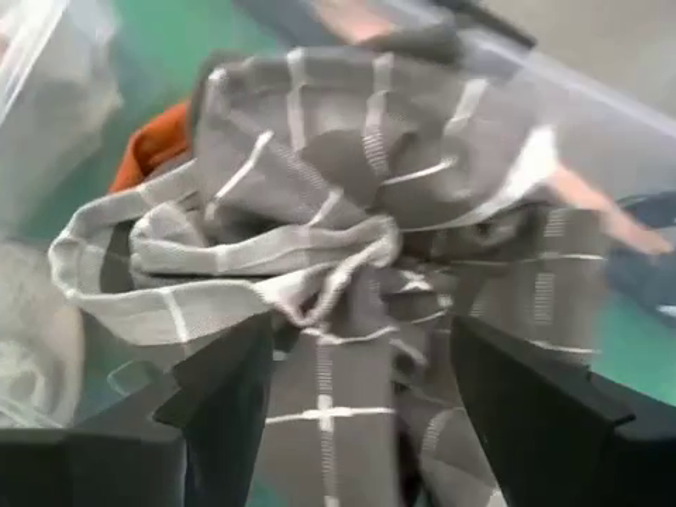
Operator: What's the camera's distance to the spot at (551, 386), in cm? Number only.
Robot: 7.0
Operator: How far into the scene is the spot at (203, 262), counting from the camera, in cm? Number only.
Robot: 15.5
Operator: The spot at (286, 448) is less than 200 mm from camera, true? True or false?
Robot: True
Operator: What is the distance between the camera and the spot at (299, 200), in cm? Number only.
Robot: 15.8
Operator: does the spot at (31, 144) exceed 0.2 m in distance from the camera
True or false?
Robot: True
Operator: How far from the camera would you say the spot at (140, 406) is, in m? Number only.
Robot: 0.062
